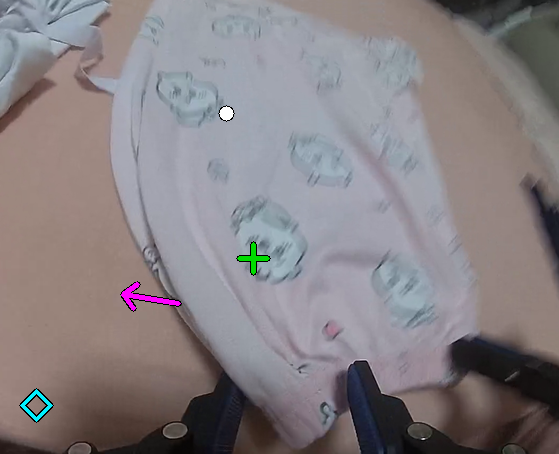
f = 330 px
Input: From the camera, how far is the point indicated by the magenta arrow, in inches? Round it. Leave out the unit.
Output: 5
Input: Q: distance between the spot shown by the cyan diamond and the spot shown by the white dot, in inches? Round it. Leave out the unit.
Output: 7
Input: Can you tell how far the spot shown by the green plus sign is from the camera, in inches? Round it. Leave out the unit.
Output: 6
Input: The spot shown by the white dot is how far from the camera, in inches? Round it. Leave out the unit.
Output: 8
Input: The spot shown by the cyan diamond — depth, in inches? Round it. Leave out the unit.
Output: 4
